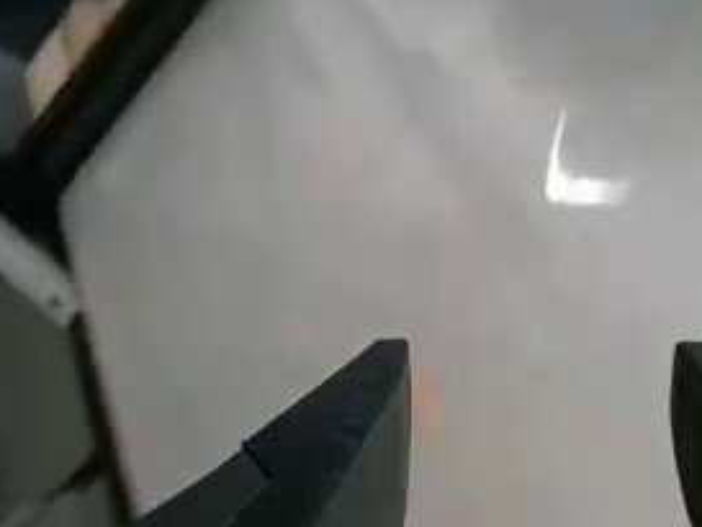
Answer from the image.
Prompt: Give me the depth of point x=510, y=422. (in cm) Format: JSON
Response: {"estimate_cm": 33.8}

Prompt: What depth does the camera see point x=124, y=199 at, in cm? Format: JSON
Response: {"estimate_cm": 61.1}

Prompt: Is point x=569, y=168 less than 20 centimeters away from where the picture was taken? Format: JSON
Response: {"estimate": false}

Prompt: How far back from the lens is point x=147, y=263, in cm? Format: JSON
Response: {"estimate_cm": 56.3}

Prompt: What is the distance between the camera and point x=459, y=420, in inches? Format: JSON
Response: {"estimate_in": 14.0}

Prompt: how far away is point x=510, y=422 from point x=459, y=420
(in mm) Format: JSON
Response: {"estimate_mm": 26}

